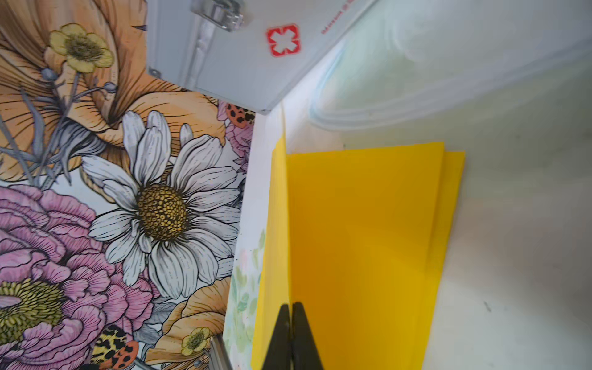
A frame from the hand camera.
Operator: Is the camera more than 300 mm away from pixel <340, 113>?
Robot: no
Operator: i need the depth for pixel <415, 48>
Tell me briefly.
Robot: The z-distance from the camera to pixel <415, 48> is 144 mm.
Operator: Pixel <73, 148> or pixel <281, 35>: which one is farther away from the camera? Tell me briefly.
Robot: Comparing pixel <73, 148> with pixel <281, 35>, the object at greater depth is pixel <73, 148>.
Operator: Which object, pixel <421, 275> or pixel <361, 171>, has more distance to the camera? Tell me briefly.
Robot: Between pixel <421, 275> and pixel <361, 171>, the greater distance from the camera belongs to pixel <361, 171>.
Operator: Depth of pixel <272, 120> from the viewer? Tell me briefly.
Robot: In this image, the depth of pixel <272, 120> is roughly 312 mm.
